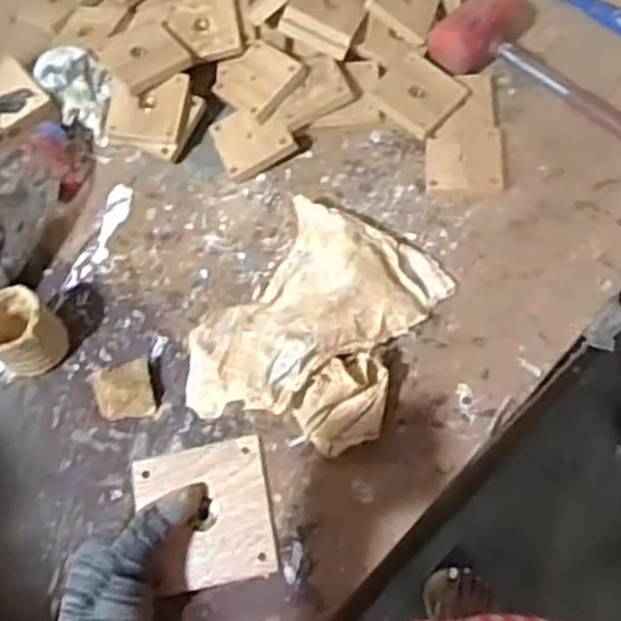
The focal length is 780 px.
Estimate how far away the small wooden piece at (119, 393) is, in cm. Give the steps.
Edges: (95, 399), (153, 384)
Physical span ≈ 5.7 cm
Apparent span = √((153 - 95)² + (399 - 384)²) = 60 px
Depth = focal length · physical span / apparent span = 780 · 5.7 / 60 = 74.1 cm
